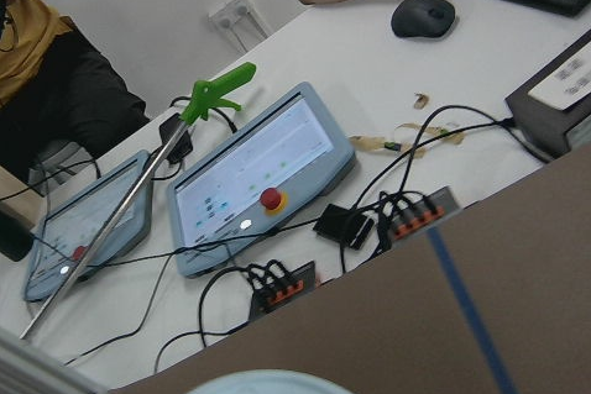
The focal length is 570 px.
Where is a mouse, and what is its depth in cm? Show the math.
Pixel: (423, 16)
Edges: (392, 16), (454, 16)
Size in pixels = 454 − 392 = 62 px
Physical size ≈ 8.9 cm
Depth = focal length × physical size ÷ size in pixels = 570 × 8.9 ÷ 62 = 81.8 cm
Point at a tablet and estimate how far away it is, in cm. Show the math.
Pixel: (292, 153)
Edges: (172, 235), (335, 123)
Size in pixels = √((335 − 172)² + (235 − 123)²) = 198 px
Physical size ≈ 29.5 cm
Depth = focal length × physical size ÷ size in pixels = 570 × 29.5 ÷ 198 = 84.9 cm
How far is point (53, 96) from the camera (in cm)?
149.5
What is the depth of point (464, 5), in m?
0.831
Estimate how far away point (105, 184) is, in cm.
111.6
